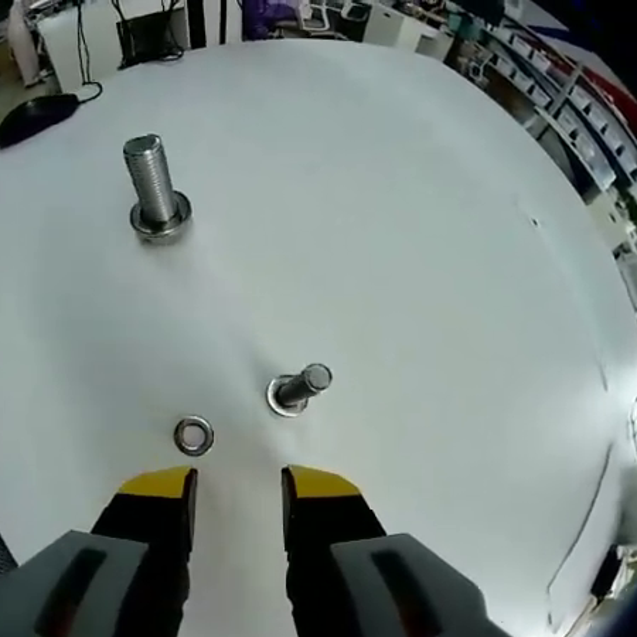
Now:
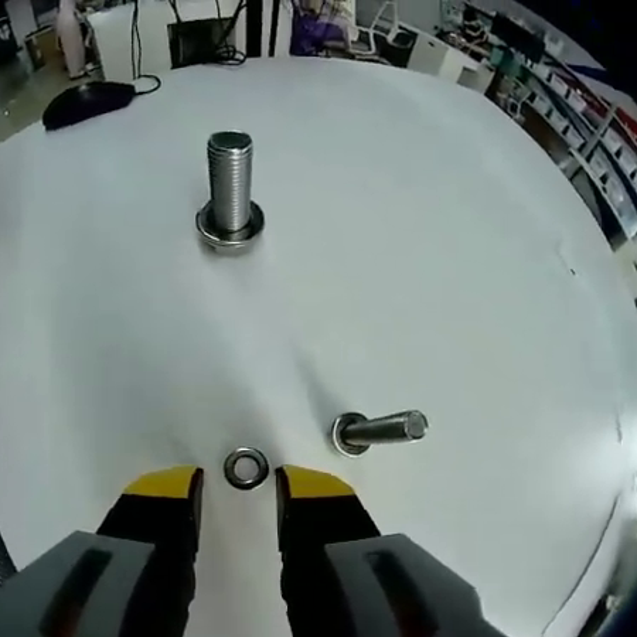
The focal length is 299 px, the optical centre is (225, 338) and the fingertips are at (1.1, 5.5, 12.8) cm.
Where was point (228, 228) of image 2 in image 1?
[159, 220]
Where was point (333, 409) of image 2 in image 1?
[268, 374]
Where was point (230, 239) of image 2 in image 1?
[162, 230]
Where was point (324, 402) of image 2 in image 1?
[261, 369]
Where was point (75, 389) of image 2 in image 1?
[48, 386]
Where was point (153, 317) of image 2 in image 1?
[102, 311]
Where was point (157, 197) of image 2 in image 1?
[100, 200]
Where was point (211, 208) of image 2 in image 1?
[141, 205]
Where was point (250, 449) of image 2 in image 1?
[196, 417]
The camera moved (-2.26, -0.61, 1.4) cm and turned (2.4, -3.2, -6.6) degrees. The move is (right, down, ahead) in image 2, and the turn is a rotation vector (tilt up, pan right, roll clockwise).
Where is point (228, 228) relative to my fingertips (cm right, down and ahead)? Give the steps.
Match in image 1: (159, 220)
Lens distortion: too large to triangulate
Estimated depth ≈ 14.5 cm
Right of the camera ≈ 0.2 cm
Down from the camera ≈ -5.6 cm
Offset = (right, down, depth) - fingertips = (0.2, -5.6, 14.5) - (1.1, 5.5, 12.8) = (-0.9, -11.1, 1.7) cm
Between the fingers? no
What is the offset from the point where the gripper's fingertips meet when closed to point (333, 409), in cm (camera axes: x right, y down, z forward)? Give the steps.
Match in image 1: (268, 374)
Lens distortion: too large to triangulate
Estimated depth ≈ 13.4 cm
Right of the camera ≈ 5.2 cm
Down from the camera ≈ 3.4 cm
Offset = (right, down, depth) - fingertips = (5.2, 3.4, 13.4) - (1.1, 5.5, 12.8) = (4.1, -2.1, 0.6) cm
Between the fingers? no
